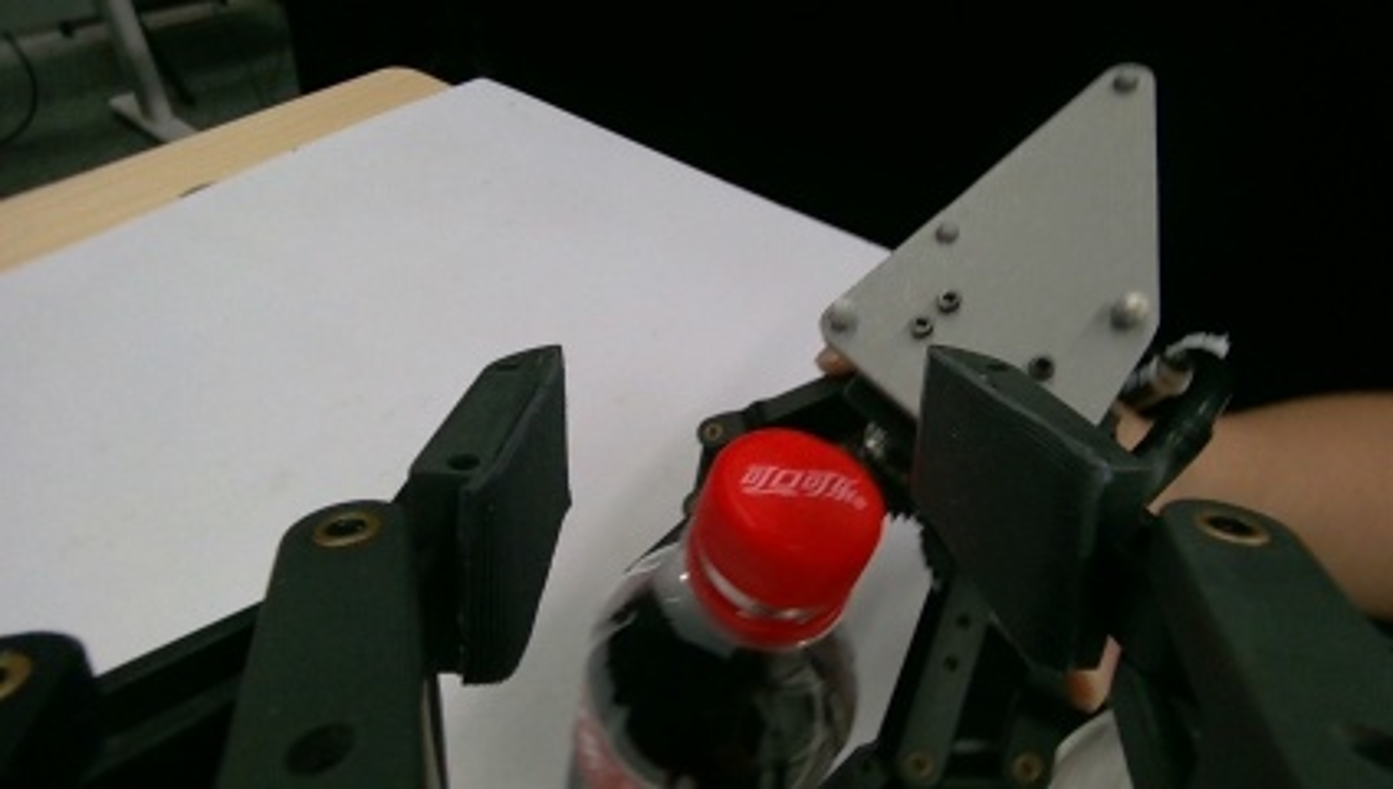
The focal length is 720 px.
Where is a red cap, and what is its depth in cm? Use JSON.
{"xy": [790, 507], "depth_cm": 11.9}
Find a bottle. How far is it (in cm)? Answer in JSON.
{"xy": [717, 695], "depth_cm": 13.4}
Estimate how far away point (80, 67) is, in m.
1.614
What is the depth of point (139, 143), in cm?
148.2
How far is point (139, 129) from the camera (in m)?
1.508
